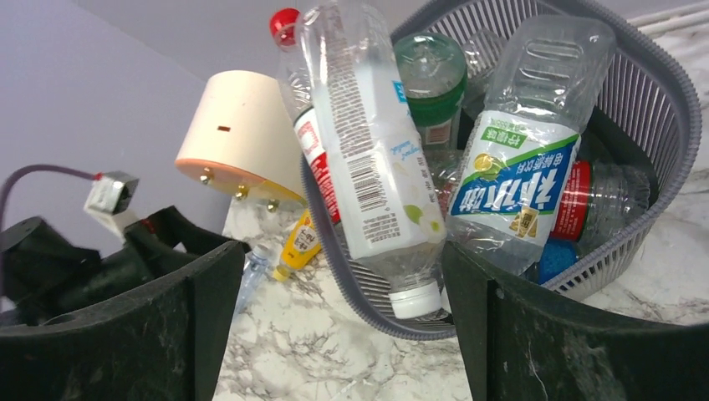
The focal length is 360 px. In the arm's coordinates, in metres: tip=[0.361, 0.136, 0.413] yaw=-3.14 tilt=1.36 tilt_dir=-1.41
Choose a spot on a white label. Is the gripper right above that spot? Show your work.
White label: at (520, 150)
Where the gripper would land: (429, 284)
Error right in the picture ≈ 0.063 m
Error up in the picture ≈ 0.071 m
Picture right, in the arm's axes = (cos(yaw), sin(yaw)) = (cos(-3.14), sin(-3.14)) = (-1.000, -0.002)
Picture up, in the arm's axes = (-sin(yaw), cos(yaw)) = (0.002, -1.000)
Move = error right · picture right + error up · picture up = 0.063 · (-1.000, -0.002) + 0.071 · (0.002, -1.000) = (-0.063, -0.071) m
Goal = tip + move = (0.361, 0.136) + (-0.063, -0.071) = (0.298, 0.065) m
Length of the move = √((-0.063)² + (-0.071)²) = 0.095 m
Lined up (within 0.02 m)? 0.095 ≥ 0.02, so no
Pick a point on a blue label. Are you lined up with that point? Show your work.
Blue label: at (527, 181)
Where the gripper would land: (429, 284)
Error right in the picture ≈ 0.063 m
Error up in the picture ≈ 0.053 m
Picture right, in the arm's axes = (cos(yaw), sin(yaw)) = (cos(-3.14), sin(-3.14)) = (-1.000, -0.002)
Picture up, in the arm's axes = (-sin(yaw), cos(yaw)) = (0.002, -1.000)
Move = error right · picture right + error up · picture up = 0.063 · (-1.000, -0.002) + 0.053 · (0.002, -1.000) = (-0.063, -0.053) m
Goal = tip + move = (0.361, 0.136) + (-0.063, -0.053) = (0.298, 0.083) m
Length of the move = √((-0.063)² + (-0.053)²) = 0.082 m
Lined up (within 0.02 m)? 0.082 ≥ 0.02, so no
